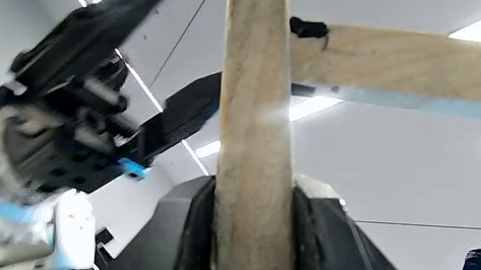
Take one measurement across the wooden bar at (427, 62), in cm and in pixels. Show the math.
Real size ≈ 2.5 cm
Edges: (422, 109), (431, 35)
Size in the image = √((431 − 422)² + (109 − 35)²) = 75 px
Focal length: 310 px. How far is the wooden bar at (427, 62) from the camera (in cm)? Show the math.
Distance = focal length × real size ÷ size in the image = 310 × 2.5 ÷ 75 = 10.3 cm
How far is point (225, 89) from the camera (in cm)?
9.3
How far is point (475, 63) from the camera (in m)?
0.102
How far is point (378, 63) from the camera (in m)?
0.105
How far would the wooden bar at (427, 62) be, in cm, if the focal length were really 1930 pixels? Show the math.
Distance = focal length × real size ÷ size in the image = 1930 × 2.5 ÷ 75 = 64.3 cm
